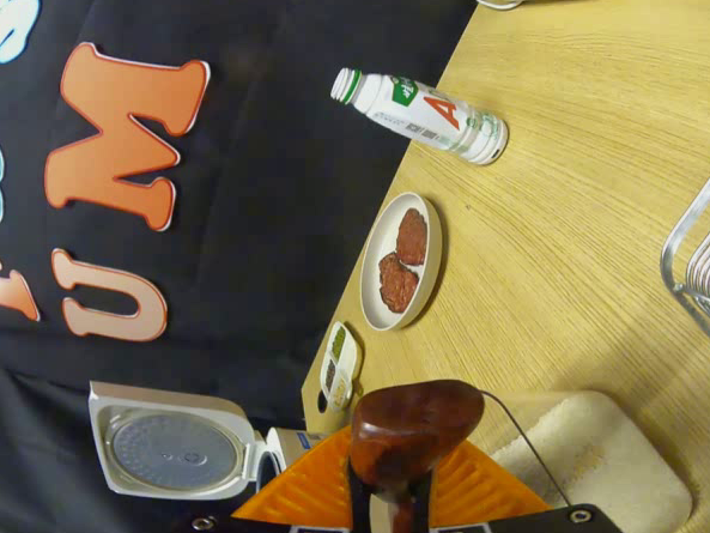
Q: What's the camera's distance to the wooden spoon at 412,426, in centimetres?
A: approximately 8.3 centimeters
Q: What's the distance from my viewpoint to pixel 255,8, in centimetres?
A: approximately 49.0 centimeters
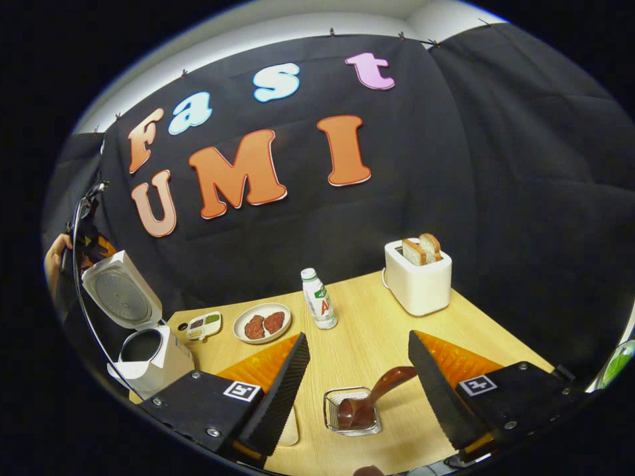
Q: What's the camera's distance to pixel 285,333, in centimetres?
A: approximately 55.6 centimeters
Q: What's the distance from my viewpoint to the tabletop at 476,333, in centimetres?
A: approximately 32.3 centimeters
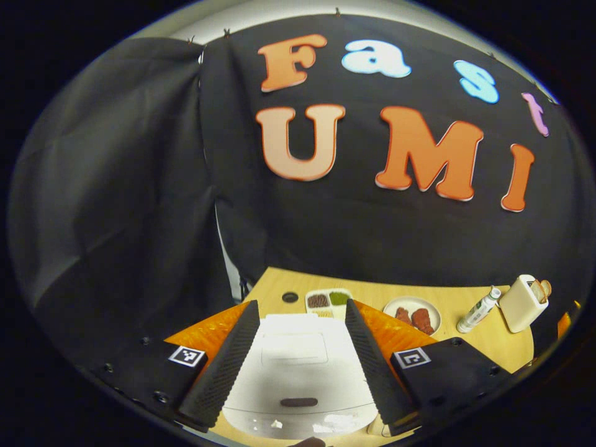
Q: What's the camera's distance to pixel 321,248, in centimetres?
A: approximately 82.5 centimeters
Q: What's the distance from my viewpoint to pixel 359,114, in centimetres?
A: approximately 52.6 centimeters
